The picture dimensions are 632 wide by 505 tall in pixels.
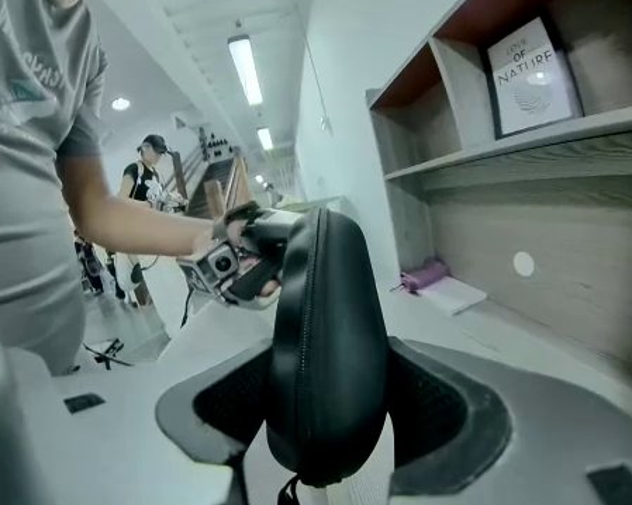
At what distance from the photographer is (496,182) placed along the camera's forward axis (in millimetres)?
326

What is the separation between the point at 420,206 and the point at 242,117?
385.0 centimetres

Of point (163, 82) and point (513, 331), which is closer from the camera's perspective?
point (513, 331)

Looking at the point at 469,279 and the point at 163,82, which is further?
the point at 163,82

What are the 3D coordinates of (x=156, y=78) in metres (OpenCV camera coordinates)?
(-2.162, -2.249, 1.926)

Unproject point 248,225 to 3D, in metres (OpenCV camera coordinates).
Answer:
(-0.080, -0.031, 0.246)

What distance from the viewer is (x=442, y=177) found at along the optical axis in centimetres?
47.7

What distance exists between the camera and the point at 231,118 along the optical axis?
10.491 ft

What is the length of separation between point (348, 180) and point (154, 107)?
11.323 ft

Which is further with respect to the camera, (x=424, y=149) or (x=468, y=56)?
(x=424, y=149)

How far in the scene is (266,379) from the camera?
0.305ft

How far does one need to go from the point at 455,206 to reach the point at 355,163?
31.28 inches

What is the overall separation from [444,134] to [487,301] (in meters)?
0.431

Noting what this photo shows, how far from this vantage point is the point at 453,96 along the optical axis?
24.5 centimetres

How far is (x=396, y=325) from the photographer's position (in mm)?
462

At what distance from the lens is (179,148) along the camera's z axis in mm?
3395

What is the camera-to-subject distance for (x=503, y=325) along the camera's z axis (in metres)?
0.335
